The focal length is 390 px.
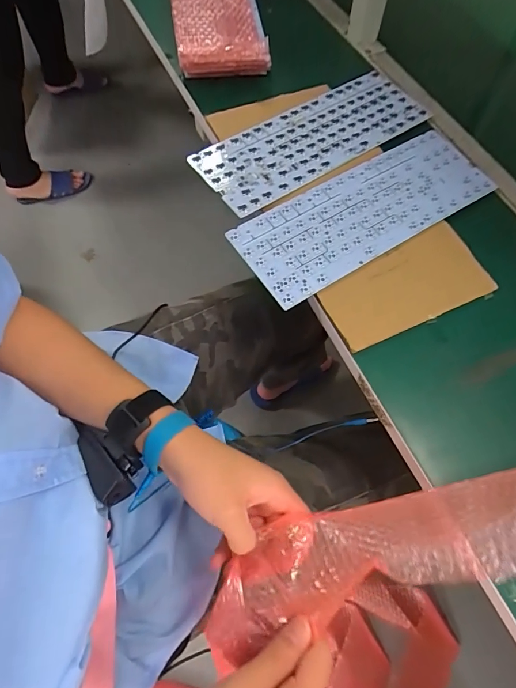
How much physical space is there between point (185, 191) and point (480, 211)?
3.836ft

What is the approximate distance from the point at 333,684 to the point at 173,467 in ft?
2.845

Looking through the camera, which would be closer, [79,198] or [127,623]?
[127,623]

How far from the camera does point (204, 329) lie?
0.539 m

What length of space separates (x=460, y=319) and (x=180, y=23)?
579mm

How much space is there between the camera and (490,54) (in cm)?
84.2

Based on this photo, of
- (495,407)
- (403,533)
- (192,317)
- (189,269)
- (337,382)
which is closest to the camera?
(403,533)

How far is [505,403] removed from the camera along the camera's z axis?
0.422 meters

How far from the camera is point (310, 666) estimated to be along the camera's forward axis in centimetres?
27.0

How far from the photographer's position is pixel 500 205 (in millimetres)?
505

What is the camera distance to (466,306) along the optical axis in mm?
444

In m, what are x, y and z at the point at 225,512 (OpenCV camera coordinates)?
(-0.026, 0.133, 0.311)

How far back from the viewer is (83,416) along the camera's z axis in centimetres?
37.6

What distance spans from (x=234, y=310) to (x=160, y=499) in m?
0.261

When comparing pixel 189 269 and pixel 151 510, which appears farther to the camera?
pixel 189 269

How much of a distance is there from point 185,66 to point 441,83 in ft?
2.044

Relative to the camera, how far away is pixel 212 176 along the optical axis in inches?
20.15

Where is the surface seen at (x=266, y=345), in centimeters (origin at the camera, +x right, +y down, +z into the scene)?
(1.4, 0.2, 60.6)

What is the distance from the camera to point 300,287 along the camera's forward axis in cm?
44.2

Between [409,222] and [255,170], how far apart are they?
20.7cm

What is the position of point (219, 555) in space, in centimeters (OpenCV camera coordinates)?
(-3.4, 18.3, 34.1)

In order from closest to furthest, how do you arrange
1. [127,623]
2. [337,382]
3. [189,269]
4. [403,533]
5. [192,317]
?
1. [403,533]
2. [127,623]
3. [192,317]
4. [337,382]
5. [189,269]

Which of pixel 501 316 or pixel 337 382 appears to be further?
pixel 337 382
